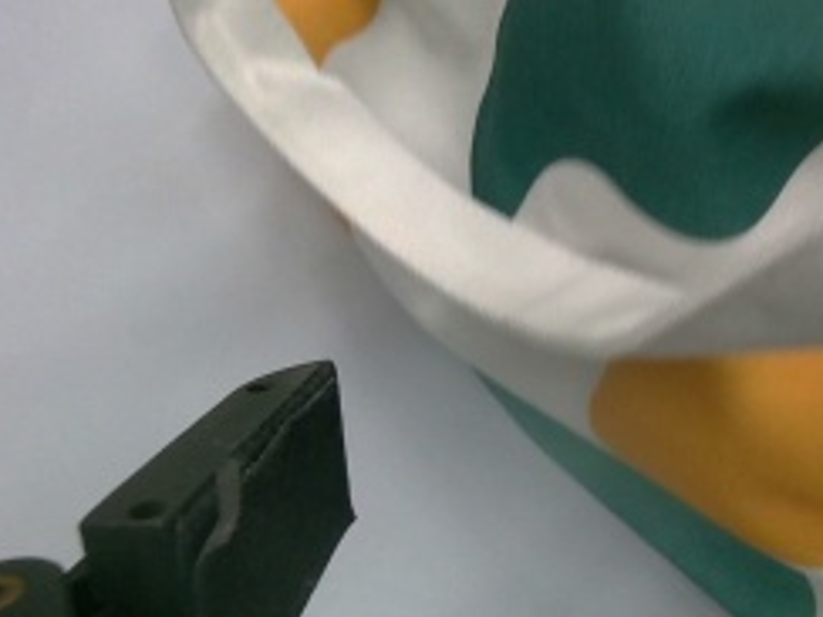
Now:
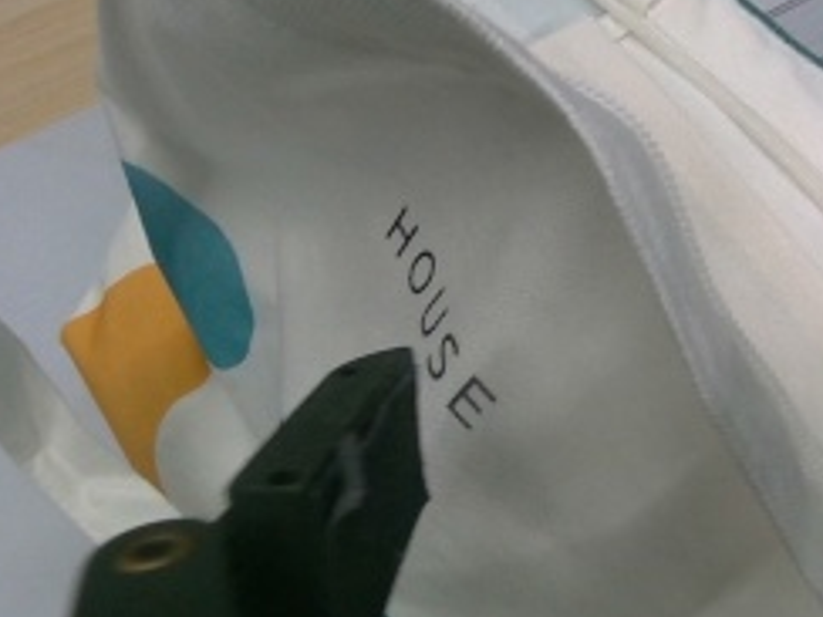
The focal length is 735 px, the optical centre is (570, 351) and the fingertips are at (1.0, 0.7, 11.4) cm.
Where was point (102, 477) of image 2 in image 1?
[273, 61]
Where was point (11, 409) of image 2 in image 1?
out of view
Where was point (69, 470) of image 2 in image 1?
[234, 47]
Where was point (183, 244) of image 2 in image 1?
out of view
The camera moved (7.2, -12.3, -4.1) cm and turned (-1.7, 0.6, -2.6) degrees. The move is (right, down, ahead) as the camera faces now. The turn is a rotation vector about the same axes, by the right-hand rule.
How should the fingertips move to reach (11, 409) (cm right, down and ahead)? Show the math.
In image 1: out of view, so can't triangulate
Depth by eye ≈ 21.4 cm
Right of the camera ≈ -16.5 cm
Down from the camera ≈ 1.7 cm
Offset = (right, down, depth) - fingertips = (-16.5, 1.7, 21.4) - (1.0, 0.7, 11.4) = (-17.5, 1.0, 10.0) cm
Would the fingertips close on that exact spot? no
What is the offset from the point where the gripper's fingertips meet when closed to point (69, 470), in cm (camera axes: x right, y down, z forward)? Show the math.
In image 1: (234, 47)
Lens distortion: small
With the camera's turn undone = (234, 47) rotated by (1.7, -0.6, 2.6) degrees = (235, 4)
Parallax in y = 4 - 470 = -466 px
Pixels from centre = 4 - 351 = -347 px
Depth = (focal length × move down - pixels from centre × move ahead) / parallax = (735 × (-12.3) - (-347) × (-4.1)) / (-466) = (-9040.5 - 1422.7) / (-466) = -10463.2 / (-466) = 22.5 cm
Right of the camera ≈ -15.5 cm
Down from the camera ≈ 3.7 cm
Offset = (right, down, depth) - fingertips = (-15.5, 3.7, 22.5) - (1.0, 0.7, 11.4) = (-16.5, 3.0, 11.1) cm
Would the fingertips close on that exact spot? no
